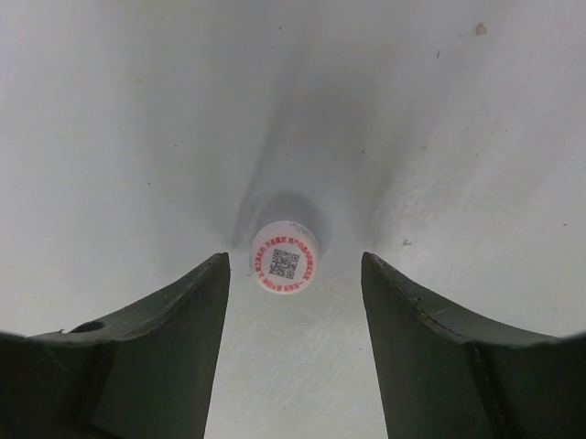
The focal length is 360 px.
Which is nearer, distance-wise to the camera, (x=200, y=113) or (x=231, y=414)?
(x=200, y=113)

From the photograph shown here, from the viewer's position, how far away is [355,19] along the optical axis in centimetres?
13.2

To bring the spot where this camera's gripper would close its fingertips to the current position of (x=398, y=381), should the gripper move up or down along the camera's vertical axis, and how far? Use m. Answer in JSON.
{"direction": "down", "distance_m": 0.026}

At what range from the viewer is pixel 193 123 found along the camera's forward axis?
143 mm

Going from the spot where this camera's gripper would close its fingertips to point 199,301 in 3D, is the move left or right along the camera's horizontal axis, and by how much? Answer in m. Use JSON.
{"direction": "left", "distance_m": 0.027}

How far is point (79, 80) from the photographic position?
0.139 m

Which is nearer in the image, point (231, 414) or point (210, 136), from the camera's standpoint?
point (210, 136)

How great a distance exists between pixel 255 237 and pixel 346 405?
0.099m

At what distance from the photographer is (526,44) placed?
0.133m

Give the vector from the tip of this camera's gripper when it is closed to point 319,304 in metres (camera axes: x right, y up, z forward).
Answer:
(0.011, -0.021, 0.014)

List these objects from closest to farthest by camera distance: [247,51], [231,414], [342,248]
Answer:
[247,51]
[342,248]
[231,414]

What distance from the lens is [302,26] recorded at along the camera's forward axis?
5.22 inches

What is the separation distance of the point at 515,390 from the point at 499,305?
0.426 feet

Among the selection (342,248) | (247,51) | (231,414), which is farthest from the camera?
(231,414)

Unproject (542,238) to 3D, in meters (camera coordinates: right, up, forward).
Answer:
(0.106, -0.007, 0.153)

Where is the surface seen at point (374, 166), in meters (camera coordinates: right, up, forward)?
(0.031, 0.022, 0.146)

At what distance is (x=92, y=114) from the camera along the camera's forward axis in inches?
5.60

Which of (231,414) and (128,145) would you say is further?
(231,414)

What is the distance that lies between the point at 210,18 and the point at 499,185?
0.132 meters

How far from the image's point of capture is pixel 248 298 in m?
0.163

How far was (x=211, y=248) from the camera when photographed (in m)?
0.157

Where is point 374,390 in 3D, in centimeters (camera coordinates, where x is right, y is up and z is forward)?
(3.8, -8.3, 17.6)

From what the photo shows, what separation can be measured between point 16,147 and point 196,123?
0.250 feet

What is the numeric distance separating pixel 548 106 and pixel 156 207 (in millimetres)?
164

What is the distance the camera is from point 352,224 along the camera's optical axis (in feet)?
0.501

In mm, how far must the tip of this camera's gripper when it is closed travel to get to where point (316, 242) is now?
12

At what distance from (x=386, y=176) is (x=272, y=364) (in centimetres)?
10.3
